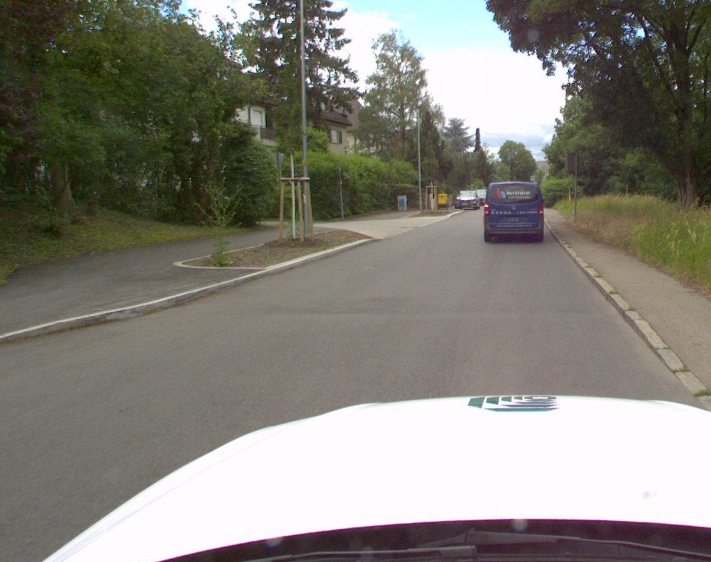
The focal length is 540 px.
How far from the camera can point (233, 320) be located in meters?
7.46

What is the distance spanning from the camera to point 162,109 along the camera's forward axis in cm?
1977

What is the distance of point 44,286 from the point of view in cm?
1030

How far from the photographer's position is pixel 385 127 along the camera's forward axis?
4953 centimetres

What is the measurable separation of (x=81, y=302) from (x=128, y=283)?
4.76 ft

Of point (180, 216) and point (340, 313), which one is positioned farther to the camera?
point (180, 216)

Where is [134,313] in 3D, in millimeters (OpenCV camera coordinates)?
(-2657, 331, 8140)

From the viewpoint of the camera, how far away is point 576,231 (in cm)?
1852

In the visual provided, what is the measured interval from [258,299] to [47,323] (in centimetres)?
236

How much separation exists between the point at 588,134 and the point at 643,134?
28.9 meters

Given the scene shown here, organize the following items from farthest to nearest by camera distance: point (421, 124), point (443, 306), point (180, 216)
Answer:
point (421, 124), point (180, 216), point (443, 306)

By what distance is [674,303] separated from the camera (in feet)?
20.7

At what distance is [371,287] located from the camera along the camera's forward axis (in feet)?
30.0

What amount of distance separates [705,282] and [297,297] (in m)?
6.10

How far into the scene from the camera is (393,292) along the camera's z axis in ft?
28.3

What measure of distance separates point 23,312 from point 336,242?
30.1 ft

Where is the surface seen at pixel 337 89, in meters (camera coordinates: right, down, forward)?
(-1.45, -16.43, 47.41)

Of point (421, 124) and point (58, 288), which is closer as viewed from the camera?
point (58, 288)

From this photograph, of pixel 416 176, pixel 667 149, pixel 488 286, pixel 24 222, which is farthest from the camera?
pixel 416 176

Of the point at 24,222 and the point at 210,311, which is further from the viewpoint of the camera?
the point at 24,222

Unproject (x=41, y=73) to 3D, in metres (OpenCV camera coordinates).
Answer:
(-7.70, -5.35, 15.84)

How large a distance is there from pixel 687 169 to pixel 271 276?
16.0m

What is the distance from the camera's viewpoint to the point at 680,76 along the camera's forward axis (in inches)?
626
